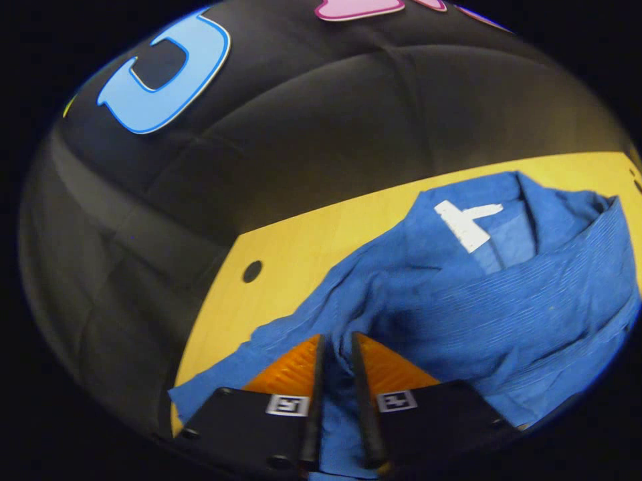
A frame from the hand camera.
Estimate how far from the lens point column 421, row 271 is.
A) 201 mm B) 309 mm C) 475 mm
A) 201 mm
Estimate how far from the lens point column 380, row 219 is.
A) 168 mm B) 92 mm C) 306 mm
C) 306 mm
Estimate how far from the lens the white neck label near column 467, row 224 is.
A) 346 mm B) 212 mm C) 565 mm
B) 212 mm
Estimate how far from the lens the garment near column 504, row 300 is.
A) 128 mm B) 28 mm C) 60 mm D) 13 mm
A) 128 mm
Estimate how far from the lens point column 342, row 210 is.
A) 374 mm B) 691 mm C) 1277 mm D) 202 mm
A) 374 mm
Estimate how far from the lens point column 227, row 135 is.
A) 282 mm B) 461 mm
A) 282 mm
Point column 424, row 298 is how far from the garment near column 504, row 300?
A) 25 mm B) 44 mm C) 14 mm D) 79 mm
D) 79 mm
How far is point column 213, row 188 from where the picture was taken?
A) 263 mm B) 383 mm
B) 383 mm
